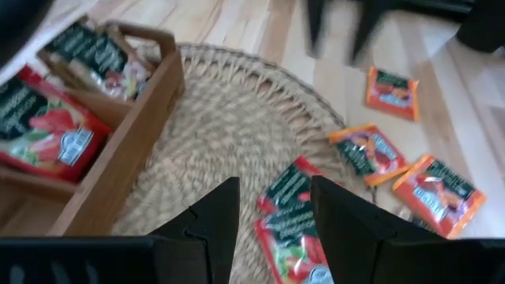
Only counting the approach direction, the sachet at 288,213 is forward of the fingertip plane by 8 centimeters.
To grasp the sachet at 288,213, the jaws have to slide right.
